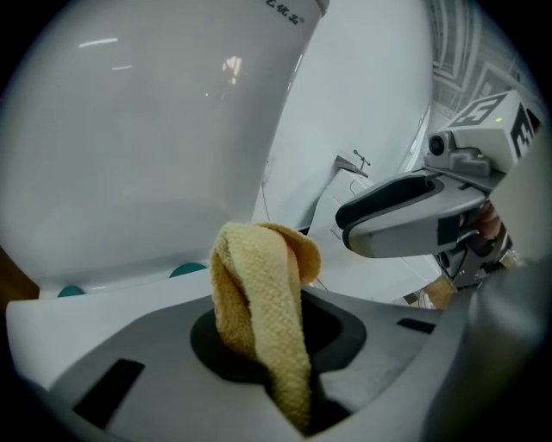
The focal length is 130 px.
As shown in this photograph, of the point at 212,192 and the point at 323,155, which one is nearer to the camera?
the point at 212,192

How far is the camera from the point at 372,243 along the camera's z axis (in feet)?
0.229

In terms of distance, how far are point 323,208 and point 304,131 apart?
0.354m

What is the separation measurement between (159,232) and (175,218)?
2.1cm

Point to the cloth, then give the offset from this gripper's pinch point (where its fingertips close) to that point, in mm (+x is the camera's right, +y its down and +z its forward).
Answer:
(260, 293), offset (-15, -20, -54)

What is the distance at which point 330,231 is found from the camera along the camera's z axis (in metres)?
0.555

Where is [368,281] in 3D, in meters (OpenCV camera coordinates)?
(0.388, 0.256, 0.449)

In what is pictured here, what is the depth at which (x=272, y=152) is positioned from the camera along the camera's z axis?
0.359 m

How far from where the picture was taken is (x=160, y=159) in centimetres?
6.6

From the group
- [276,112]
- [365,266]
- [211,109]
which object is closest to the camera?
[211,109]

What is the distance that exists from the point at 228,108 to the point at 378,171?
1.276 meters

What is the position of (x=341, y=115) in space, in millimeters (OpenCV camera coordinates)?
(254, -408, 388)

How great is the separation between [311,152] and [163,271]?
1.718 feet

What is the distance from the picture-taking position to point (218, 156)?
0.296 feet

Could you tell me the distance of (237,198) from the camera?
0.420 ft

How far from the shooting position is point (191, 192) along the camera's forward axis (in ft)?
0.311

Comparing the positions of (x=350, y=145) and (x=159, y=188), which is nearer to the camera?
(x=159, y=188)

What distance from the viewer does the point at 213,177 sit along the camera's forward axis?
9.9 centimetres
